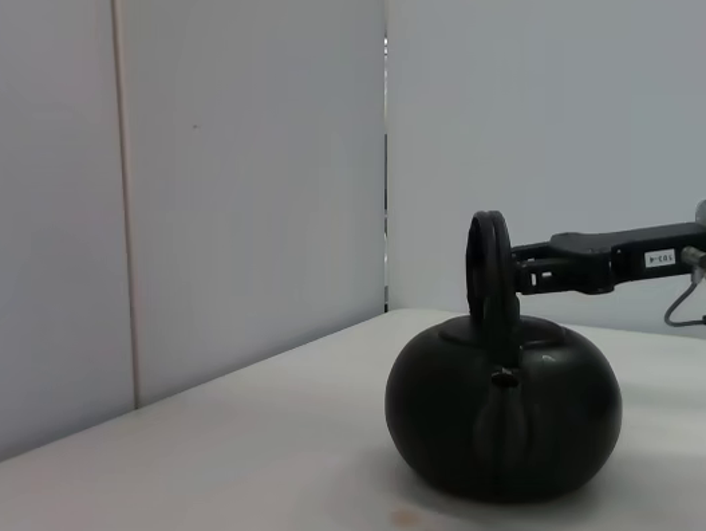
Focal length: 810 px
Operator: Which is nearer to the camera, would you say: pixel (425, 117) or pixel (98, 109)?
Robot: That would be pixel (98, 109).
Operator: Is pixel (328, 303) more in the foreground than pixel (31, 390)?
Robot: no
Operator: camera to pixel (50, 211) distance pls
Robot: About 53.7 centimetres from the camera.
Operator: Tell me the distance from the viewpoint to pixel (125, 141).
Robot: 58.8 centimetres.
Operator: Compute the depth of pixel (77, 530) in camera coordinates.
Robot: It's roughly 42.4 centimetres from the lens.
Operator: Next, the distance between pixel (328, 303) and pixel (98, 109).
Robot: Estimated: 34.5 centimetres.
